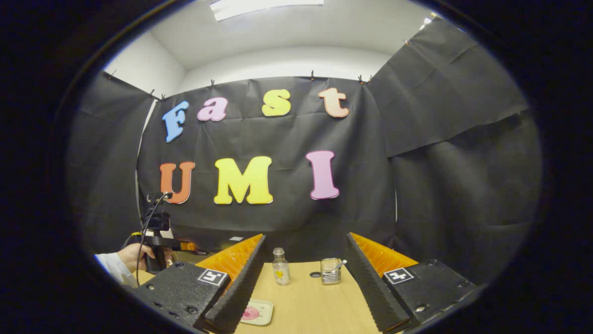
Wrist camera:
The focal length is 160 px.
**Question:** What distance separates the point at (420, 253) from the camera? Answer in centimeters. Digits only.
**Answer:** 51.2

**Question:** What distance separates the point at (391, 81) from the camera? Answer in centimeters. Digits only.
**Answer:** 76.8

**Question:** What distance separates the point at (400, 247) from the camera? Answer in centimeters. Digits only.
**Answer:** 68.0

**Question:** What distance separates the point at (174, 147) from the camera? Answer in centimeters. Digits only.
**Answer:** 86.2

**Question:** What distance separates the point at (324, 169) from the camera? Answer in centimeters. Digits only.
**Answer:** 87.3

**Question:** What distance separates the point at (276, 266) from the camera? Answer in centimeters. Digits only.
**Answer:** 47.4

